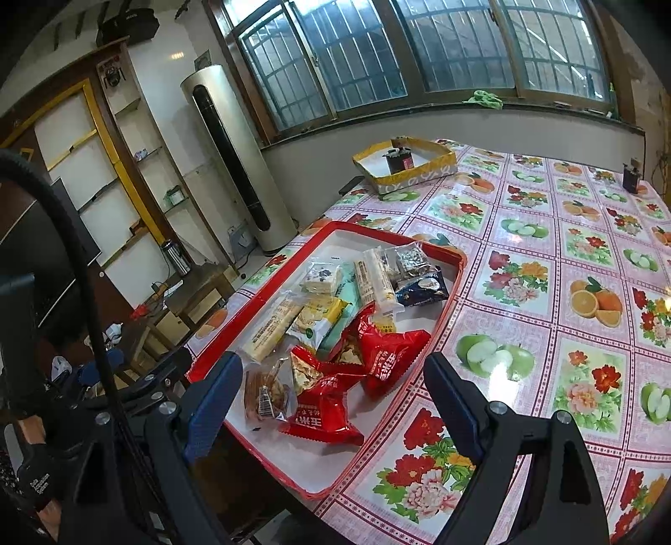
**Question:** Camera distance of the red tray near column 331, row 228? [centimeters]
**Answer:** That's 37.4 centimeters.

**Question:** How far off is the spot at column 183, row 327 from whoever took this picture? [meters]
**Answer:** 1.526 meters.

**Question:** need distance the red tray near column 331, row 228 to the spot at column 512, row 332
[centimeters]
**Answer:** Around 27.9 centimeters.

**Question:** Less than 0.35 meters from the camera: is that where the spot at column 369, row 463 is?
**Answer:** Yes

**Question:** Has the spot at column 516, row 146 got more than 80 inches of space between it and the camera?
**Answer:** No

